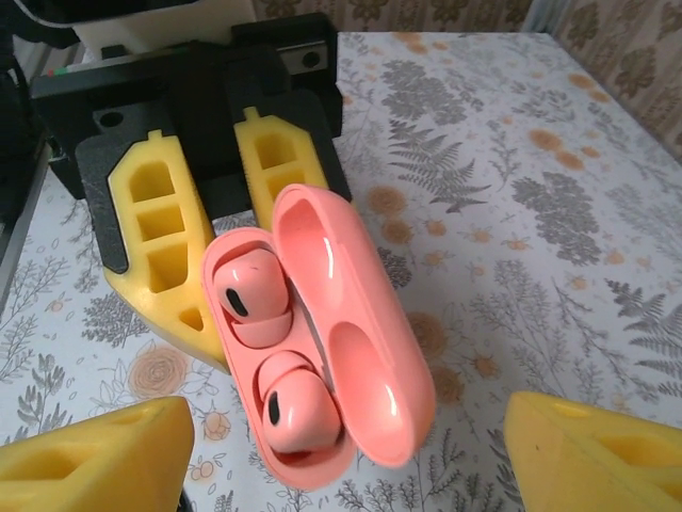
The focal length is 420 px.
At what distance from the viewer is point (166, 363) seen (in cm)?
29.5

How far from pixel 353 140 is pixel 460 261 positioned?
0.621 feet

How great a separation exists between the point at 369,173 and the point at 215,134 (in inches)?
12.12

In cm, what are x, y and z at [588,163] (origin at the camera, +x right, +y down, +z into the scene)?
(28.8, -10.8, 48.5)

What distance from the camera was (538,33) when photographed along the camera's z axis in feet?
2.276

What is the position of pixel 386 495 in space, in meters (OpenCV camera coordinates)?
(0.026, 0.149, 0.258)

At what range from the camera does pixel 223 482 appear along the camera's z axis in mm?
253

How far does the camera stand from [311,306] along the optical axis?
0.090 meters

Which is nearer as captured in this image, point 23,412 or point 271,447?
point 271,447

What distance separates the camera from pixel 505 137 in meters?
0.500

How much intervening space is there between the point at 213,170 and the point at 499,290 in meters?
0.283

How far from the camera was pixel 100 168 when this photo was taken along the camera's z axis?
10.6 cm

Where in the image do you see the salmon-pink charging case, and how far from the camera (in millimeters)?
[362,363], 86 millimeters

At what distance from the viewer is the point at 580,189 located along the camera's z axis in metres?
0.455

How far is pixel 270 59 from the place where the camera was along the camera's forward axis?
0.124 metres

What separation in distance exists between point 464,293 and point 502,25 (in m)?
0.620

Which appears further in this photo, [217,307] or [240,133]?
[240,133]

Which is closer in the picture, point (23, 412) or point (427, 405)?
point (427, 405)
